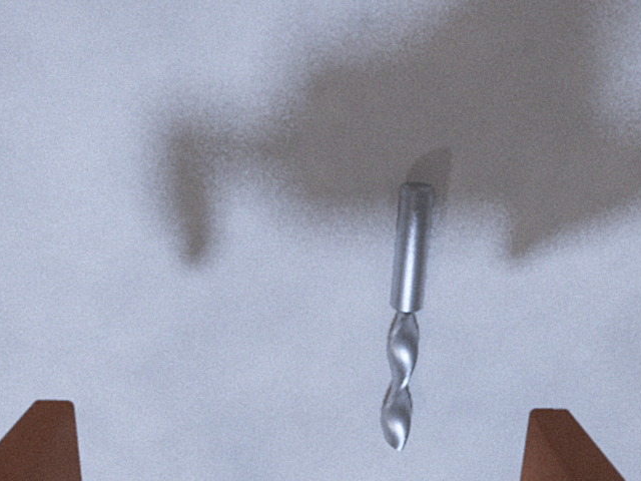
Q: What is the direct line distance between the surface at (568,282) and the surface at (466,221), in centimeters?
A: Approximately 4.5 cm.
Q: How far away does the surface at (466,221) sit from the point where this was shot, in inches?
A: Close to 8.9 in.
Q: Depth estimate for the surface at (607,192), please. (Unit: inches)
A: Approximately 8.9 in.
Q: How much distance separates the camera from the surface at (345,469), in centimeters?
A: Its depth is about 25.1 cm.
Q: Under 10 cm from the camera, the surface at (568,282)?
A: nope
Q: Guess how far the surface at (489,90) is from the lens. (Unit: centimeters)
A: It's roughly 21.2 cm from the lens.
